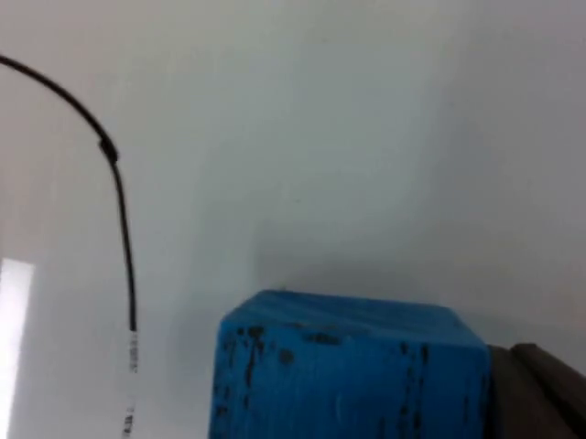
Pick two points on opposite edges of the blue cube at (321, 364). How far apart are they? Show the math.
Actual size ~ 4.8 cm
Opposite edges: (215, 364), (489, 364)
Size in pixels = 489 - 215 = 274 px
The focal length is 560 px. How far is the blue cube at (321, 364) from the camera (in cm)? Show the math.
Distance from the camera = focal length * actual size / size in pixels = 560 * 4.8 / 274 = 9.8 cm
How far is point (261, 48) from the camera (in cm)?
15.4
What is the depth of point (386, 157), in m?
0.149
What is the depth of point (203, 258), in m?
0.156
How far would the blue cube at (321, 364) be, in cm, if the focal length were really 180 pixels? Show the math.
Distance from the camera = focal length * actual size / size in pixels = 180 * 4.8 / 274 = 3.2 cm
